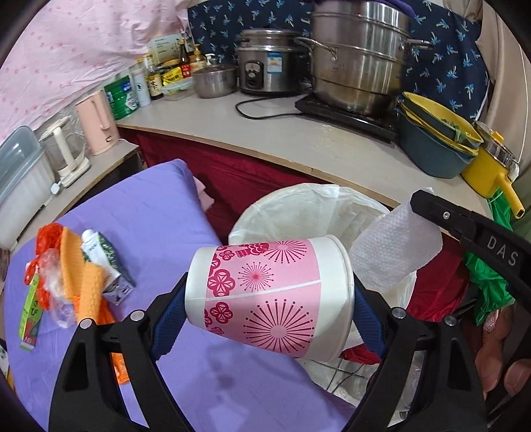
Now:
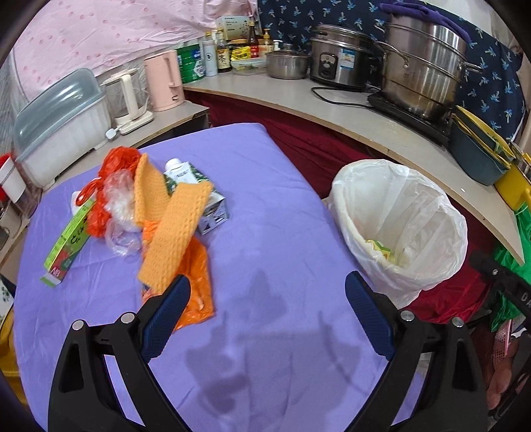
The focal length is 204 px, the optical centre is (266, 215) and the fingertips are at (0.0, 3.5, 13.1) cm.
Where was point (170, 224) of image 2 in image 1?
[83, 303]
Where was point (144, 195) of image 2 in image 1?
[69, 271]
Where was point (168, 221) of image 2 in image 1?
[82, 300]
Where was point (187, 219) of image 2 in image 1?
[91, 299]
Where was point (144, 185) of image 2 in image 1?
[68, 261]
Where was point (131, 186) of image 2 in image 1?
[59, 263]
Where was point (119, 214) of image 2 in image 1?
[54, 292]
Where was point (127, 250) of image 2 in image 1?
[66, 323]
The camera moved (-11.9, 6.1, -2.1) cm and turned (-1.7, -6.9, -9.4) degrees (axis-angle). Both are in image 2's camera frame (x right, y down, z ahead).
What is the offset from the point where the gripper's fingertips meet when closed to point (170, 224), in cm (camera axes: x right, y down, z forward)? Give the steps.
Match in image 1: (83, 303)
Lens distortion: too large to triangulate
Depth ~ 21.5 cm
Right of the camera ~ -11.0 cm
Down from the camera ~ 1.0 cm
Offset = (right, down, depth) - fingertips = (-11.0, 1.0, 21.5) - (0.0, 3.5, 13.1) = (-11.0, -2.5, 8.4) cm
Between the fingers? no
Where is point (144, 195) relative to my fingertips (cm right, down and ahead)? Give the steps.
Match in image 1: (69, 271)
Lens distortion: too large to triangulate
Depth ~ 26.3 cm
Right of the camera ~ -18.1 cm
Down from the camera ~ -3.0 cm
Offset = (right, down, depth) - fingertips = (-18.1, -3.0, 26.3) - (0.0, 3.5, 13.1) = (-18.1, -6.5, 13.2) cm
Between the fingers? no
